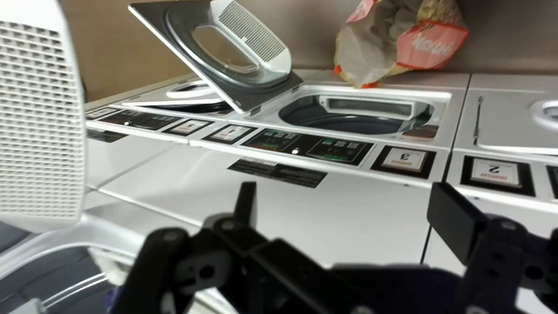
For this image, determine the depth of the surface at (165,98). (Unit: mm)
The surface at (165,98) sits about 1350 millimeters away.
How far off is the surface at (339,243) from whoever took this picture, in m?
The depth is 0.50 meters.
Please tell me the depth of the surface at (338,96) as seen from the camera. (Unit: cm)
Approximately 124 centimeters.
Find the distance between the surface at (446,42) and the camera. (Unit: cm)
About 112 centimeters.
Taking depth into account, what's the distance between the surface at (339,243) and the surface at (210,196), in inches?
Roughly 11 inches.
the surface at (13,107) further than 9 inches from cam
yes
